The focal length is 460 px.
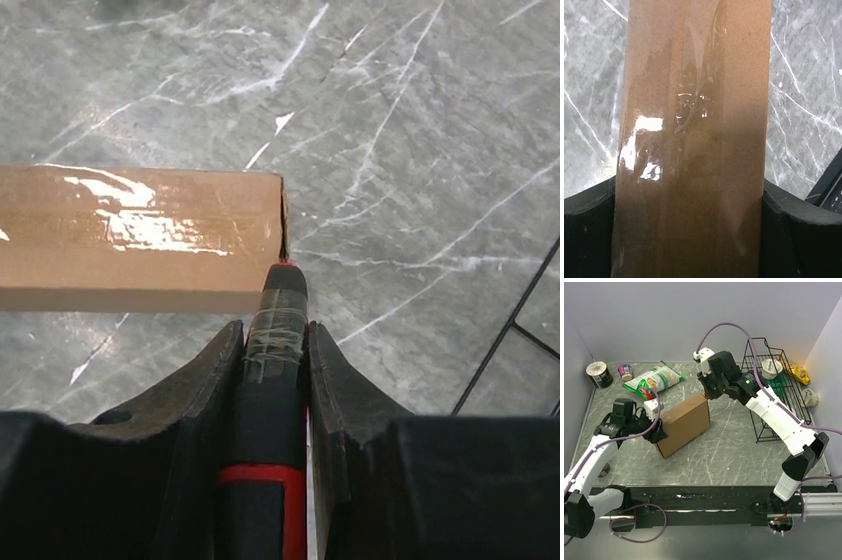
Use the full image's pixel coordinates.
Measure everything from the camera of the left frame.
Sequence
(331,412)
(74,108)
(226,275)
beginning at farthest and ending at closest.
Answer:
(74,108), (226,275), (331,412)

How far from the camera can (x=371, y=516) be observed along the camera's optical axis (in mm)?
53

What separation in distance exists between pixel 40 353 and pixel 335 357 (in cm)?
38.8

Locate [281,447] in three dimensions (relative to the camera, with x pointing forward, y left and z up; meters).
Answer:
(0.104, 0.000, -0.038)

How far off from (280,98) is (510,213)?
258 mm

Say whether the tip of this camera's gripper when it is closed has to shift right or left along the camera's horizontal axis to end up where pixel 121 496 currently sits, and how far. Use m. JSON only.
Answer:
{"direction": "left", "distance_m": 0.016}

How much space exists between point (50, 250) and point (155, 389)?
165 millimetres

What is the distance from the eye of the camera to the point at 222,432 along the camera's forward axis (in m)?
0.10

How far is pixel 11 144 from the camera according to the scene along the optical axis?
1.369 ft

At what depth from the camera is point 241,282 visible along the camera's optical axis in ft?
0.75

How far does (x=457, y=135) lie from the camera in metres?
0.45

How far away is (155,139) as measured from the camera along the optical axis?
428mm

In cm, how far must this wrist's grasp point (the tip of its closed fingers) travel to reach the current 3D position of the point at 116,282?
11.2

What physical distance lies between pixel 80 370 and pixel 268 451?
0.37 meters

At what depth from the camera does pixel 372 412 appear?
0.263ft

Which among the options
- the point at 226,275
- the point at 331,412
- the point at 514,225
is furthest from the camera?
the point at 514,225

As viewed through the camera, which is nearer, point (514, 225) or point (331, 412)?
point (331, 412)

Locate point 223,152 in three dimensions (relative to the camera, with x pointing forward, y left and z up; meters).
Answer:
(0.434, 0.053, 0.121)

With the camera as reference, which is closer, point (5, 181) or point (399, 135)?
point (5, 181)

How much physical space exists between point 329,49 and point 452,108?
13.7 cm

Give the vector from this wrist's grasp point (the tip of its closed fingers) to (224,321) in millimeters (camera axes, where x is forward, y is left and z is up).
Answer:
(285, 51, -21)

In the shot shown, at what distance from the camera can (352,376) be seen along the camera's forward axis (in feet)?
0.33

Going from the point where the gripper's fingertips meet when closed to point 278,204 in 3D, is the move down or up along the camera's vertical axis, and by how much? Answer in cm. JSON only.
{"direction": "up", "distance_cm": 5.7}

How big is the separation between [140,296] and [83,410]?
0.811ft

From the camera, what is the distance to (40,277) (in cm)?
22.5

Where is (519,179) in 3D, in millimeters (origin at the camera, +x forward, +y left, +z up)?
(460, -246, 103)

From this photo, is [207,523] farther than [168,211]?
No
